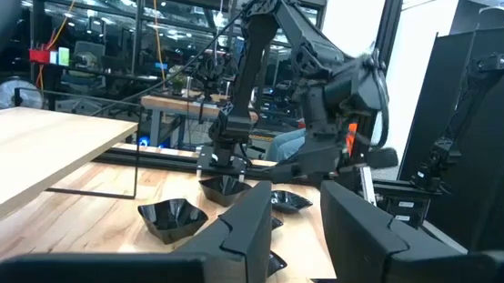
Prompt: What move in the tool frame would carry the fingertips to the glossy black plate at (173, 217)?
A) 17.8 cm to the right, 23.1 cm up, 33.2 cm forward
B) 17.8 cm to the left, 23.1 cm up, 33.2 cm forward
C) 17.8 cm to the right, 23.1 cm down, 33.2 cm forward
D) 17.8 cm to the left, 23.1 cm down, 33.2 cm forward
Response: D) 17.8 cm to the left, 23.1 cm down, 33.2 cm forward

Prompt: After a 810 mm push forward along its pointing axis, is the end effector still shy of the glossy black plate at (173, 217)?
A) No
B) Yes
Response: A) No

